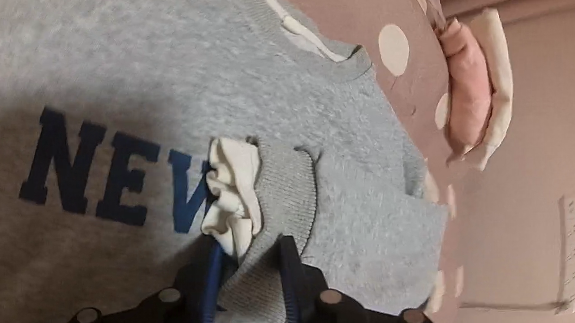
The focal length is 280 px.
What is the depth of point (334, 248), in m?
0.15
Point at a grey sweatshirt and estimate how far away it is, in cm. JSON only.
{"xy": [75, 50], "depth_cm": 8.3}
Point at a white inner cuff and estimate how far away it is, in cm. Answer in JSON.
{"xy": [231, 218], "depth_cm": 11.8}
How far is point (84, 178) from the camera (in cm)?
8.6
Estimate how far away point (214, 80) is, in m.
0.12
